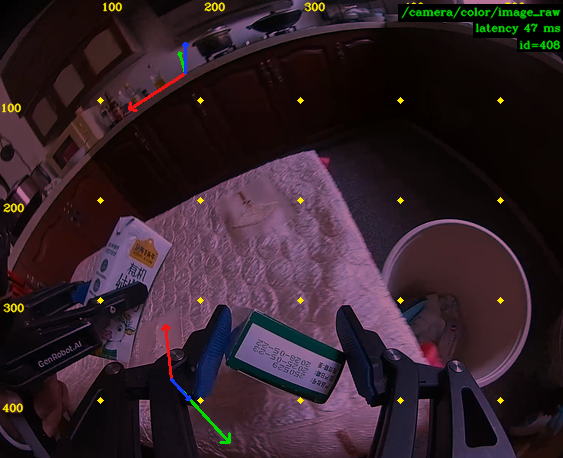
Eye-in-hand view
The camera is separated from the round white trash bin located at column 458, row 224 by 29.9 centimeters.
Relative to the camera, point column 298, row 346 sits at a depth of 9.0 centimeters.
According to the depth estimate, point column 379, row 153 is 125.2 centimeters from the camera.
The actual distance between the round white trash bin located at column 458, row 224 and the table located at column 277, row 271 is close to 31.1 centimeters.
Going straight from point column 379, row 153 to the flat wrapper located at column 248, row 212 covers 119.1 centimeters.
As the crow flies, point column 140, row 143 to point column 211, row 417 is 142.1 centimeters.
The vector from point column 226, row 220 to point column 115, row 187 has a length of 136.1 centimeters.
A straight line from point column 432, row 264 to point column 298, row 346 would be 40.5 centimeters long.
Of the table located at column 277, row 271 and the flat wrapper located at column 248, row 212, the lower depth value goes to the table.
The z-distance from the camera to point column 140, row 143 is 110.1 centimeters.
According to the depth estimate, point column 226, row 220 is 36.5 centimeters from the camera.
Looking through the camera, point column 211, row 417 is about 12.9 centimeters away.
